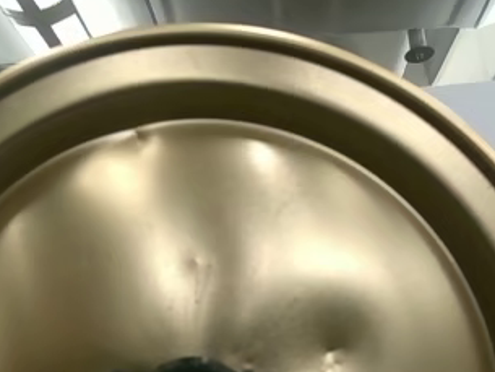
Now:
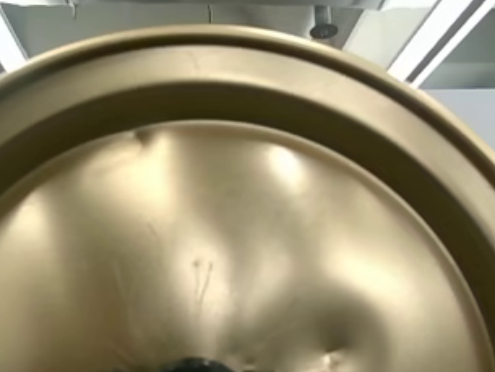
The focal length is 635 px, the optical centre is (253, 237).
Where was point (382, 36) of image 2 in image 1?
[480, 54]
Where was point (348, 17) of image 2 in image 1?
[443, 37]
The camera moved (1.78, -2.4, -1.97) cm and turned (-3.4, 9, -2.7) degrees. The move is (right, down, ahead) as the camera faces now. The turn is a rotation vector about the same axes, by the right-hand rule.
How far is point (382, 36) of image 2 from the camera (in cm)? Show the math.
Same point in image 1: (480, 54)
Lens distortion: small
Without the rotation = (480, 54) rotated by (3.4, -9, 2.7) degrees = (385, 30)
Parallax in y = 30 - 36 = -6 px, too small to triangulate
Depth ≈ 315.4 cm
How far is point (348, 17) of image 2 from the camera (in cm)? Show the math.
Same point in image 1: (443, 37)
Lens distortion: small
Without the rotation = (443, 37) rotated by (3.4, -9, 2.7) degrees = (351, 9)
Parallax in y = 9 - 17 = -8 px, too small to triangulate
Depth ≈ 305.3 cm
